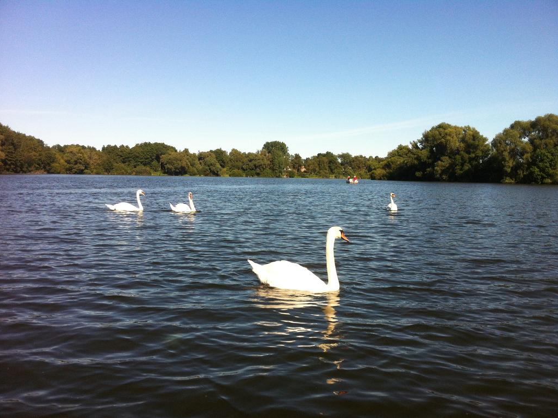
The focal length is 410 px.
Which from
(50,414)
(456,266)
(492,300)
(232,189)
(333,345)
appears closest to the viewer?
(50,414)

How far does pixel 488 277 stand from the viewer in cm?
984

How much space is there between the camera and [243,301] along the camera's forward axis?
768 centimetres

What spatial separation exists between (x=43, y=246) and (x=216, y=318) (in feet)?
28.1

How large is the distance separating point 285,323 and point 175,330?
1.71 m

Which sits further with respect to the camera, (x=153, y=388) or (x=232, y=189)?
(x=232, y=189)

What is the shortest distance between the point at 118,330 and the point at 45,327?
1147 millimetres

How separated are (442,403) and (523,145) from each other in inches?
3407

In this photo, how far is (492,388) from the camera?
4.78 metres

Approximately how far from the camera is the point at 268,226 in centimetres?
1894

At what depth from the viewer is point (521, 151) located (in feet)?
255

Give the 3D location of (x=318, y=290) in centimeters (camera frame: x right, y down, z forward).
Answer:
(80, 165, 826)

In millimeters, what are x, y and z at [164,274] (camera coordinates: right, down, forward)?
(-2688, 1527, 9559)

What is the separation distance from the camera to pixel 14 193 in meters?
34.9

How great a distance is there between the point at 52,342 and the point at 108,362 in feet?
3.71

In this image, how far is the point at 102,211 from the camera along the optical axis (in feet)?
77.1

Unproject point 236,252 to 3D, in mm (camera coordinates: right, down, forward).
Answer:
(-1299, 1325, 12490)

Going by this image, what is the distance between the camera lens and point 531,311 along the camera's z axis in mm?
7467

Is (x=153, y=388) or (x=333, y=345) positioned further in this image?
(x=333, y=345)

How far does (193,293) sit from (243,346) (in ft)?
8.68

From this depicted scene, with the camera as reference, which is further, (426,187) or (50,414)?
(426,187)

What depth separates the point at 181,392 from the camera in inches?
176

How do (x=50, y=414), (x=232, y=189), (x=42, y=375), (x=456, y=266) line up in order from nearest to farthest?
(x=50, y=414), (x=42, y=375), (x=456, y=266), (x=232, y=189)
